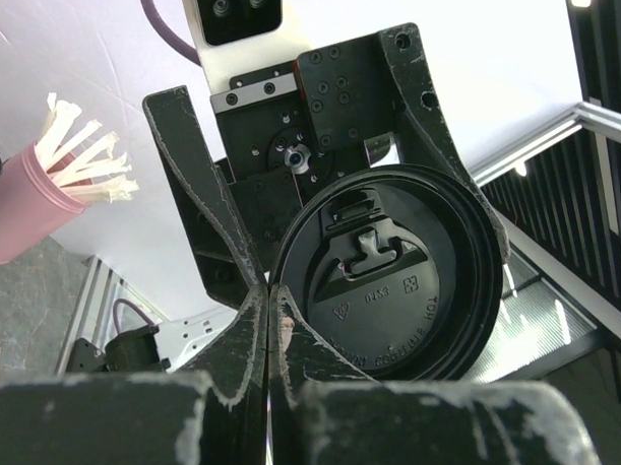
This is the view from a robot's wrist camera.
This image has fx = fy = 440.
<question>Pick the farther one: point (55, 35) or point (572, 339).
A: point (572, 339) B: point (55, 35)</question>
<answer>A</answer>
<question>Does point (587, 286) appear closer to the camera than point (426, 427) in this picture?
A: No B: Yes</question>
<answer>A</answer>
<question>What's the depth to point (559, 269)?
A: 9.7 ft B: 14.4 ft</question>
<answer>B</answer>
<question>Is point (228, 177) at less than 0.4 ft from the camera?
A: Yes B: No</question>
<answer>B</answer>
